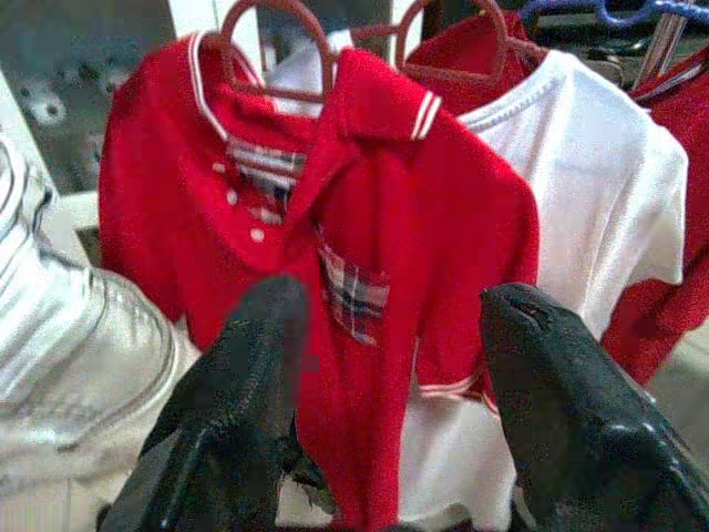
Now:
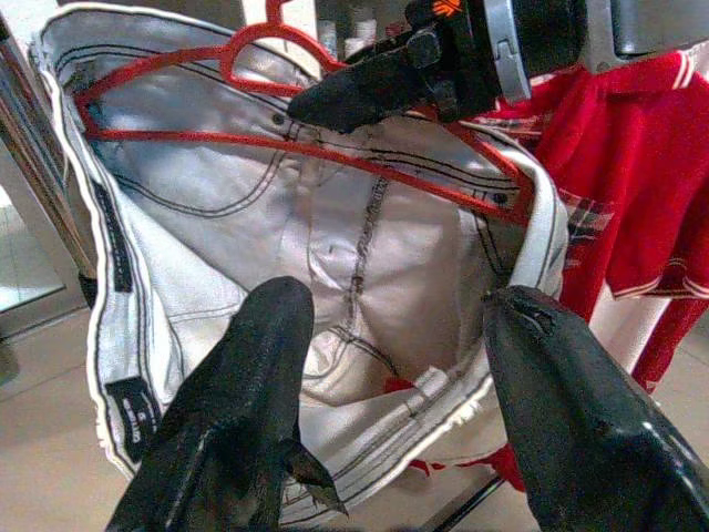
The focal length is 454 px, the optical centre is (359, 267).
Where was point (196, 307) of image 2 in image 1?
out of view
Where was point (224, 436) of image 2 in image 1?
on the gripper
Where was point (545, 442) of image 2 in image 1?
on the gripper
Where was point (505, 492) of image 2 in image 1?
out of view
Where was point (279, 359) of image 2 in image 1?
on the gripper
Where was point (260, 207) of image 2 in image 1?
out of view
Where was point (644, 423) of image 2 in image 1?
on the gripper
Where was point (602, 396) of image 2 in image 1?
on the gripper
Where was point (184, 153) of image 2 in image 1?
out of view
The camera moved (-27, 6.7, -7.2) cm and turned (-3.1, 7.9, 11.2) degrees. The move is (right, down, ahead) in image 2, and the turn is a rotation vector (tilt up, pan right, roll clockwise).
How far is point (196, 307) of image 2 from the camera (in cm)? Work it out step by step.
Match in image 1: out of view, so can't triangulate
Depth ≈ 36.9 cm
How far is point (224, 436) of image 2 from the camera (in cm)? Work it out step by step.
Match in image 1: it moves with the camera, so can't triangulate
Depth ≈ 6.0 cm
